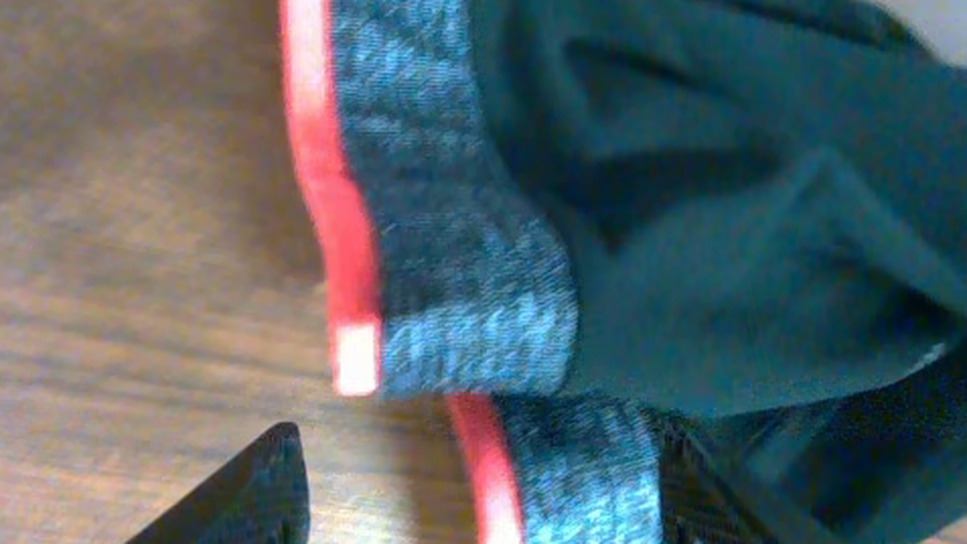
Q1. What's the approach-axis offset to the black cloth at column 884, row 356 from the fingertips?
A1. 5.3 in

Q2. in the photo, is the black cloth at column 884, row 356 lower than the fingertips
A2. No

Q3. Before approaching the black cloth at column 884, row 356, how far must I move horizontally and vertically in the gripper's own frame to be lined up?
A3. Right 6.1 in / down 3.4 in

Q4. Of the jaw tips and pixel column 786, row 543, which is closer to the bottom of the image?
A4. Pixel column 786, row 543

